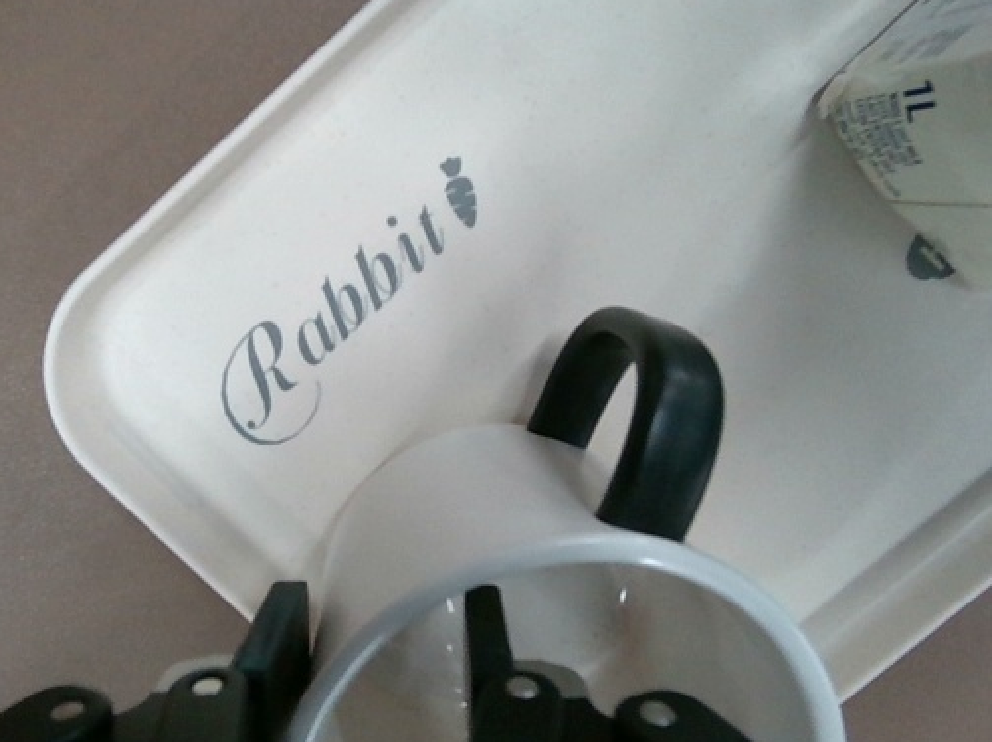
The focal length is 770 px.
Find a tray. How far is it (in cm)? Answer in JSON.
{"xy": [559, 127], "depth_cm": 18.6}
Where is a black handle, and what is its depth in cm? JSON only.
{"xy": [656, 485], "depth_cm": 12.6}
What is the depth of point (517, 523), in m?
0.125
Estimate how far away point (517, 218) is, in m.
0.189
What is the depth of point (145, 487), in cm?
19.1
